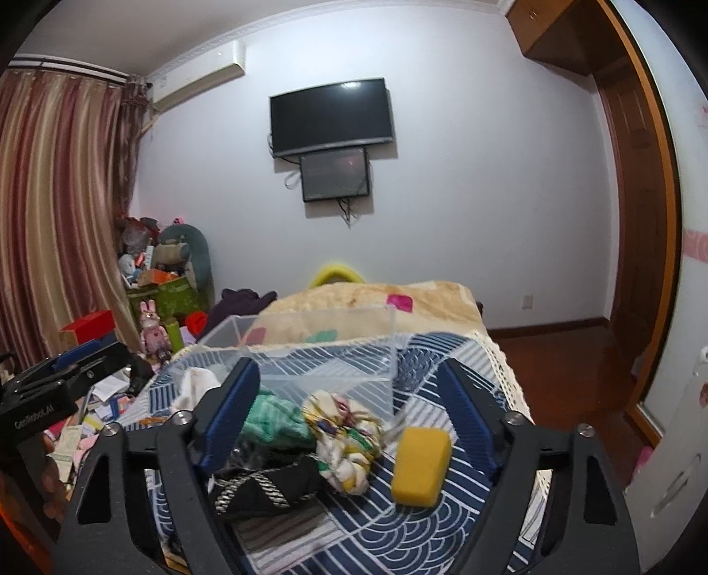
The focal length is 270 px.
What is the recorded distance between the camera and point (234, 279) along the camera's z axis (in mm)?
1799

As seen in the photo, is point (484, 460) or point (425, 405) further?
point (425, 405)

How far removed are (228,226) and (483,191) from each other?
164.7 centimetres

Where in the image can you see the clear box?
(310, 354)

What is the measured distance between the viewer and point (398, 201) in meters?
1.515

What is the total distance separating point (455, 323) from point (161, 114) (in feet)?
8.305

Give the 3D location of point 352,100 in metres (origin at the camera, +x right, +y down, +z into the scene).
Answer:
(0.034, -1.129, 1.306)

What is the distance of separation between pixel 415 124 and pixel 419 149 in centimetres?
16.2

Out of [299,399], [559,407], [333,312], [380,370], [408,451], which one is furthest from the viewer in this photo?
[559,407]

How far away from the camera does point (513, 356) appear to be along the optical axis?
1.444m

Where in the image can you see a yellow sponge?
[420,464]

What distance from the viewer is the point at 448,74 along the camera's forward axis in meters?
1.214

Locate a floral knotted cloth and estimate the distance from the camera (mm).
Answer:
(345,438), 181 mm

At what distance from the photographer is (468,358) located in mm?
305

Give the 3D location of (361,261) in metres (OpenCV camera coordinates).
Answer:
(0.089, -0.197, 1.653)

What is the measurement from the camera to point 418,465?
0.161 m

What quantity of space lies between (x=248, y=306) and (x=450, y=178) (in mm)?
1296

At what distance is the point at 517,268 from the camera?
1.516 metres

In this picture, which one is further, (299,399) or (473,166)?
(473,166)

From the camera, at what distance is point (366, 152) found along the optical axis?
1.402 metres
